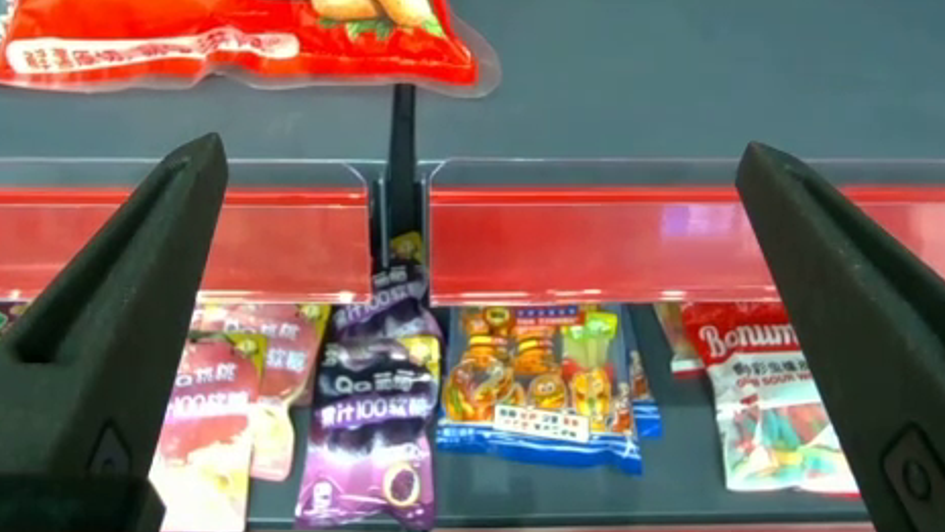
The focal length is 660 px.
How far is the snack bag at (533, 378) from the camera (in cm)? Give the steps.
Actual size ≈ 15.4 cm
Edges: (448, 369), (628, 390)
Apparent size = √((628 - 448)² + (390 - 369)²) = 181 px
Distance = focal length · actual size / apparent size = 660 · 15.4 / 181 = 56.2 cm
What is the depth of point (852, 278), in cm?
9.1
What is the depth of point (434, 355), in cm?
57.8
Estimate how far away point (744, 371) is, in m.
0.565
